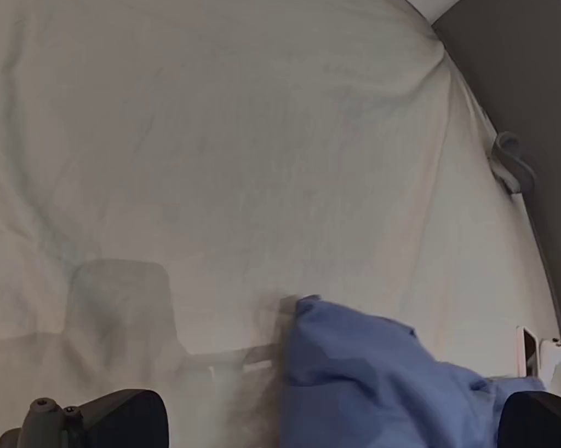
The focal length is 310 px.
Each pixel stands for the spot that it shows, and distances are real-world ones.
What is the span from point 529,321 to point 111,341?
0.56m

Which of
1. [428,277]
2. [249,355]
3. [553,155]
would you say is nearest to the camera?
[249,355]

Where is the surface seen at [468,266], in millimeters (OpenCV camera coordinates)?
(226, 51, 328)

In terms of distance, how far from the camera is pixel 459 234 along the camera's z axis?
0.34 metres

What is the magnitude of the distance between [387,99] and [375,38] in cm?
20.2

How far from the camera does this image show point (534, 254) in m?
0.53

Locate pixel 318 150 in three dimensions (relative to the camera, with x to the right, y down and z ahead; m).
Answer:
(0.032, -0.064, 0.265)

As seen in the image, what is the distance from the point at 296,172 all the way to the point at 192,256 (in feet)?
0.36

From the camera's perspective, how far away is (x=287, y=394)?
5.94 inches

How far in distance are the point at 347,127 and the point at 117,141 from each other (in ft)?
0.72

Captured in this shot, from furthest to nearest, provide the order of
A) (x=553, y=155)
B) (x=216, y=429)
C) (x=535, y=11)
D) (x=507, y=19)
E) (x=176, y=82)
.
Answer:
1. (x=507, y=19)
2. (x=535, y=11)
3. (x=553, y=155)
4. (x=176, y=82)
5. (x=216, y=429)

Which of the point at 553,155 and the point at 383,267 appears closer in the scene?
the point at 383,267

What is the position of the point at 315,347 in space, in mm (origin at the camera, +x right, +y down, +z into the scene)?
(17, 64, 152)

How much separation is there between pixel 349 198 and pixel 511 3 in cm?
116.4

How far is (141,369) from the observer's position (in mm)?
133

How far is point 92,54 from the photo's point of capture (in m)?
0.18

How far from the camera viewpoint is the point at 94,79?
180 mm

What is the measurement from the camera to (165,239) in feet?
0.55

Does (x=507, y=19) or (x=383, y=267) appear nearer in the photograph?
(x=383, y=267)

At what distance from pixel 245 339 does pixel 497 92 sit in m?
1.00

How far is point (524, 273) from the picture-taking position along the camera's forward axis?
44.4 centimetres

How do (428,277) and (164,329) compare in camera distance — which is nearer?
(164,329)

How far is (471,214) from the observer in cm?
39.4
